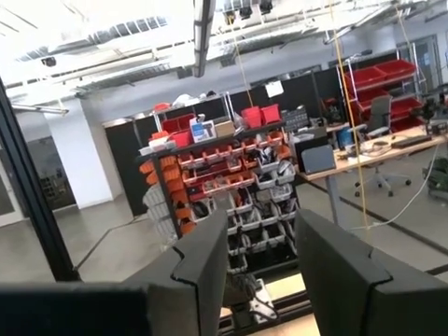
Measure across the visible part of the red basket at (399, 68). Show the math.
Physical size ≈ 55.2 cm
Edges: (383, 71), (415, 65)
Apparent size = √((415 − 383)² + (71 − 65)²) = 33 px
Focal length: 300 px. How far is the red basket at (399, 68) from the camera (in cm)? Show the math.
Distance = focal length × physical size / apparent size = 300 × 55.2 / 33 = 501.8 cm
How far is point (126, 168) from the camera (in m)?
4.78
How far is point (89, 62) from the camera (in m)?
4.23
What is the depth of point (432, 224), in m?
2.69
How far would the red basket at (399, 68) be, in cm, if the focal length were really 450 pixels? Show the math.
Distance = focal length × physical size / apparent size = 450 × 55.2 / 33 = 752.7 cm
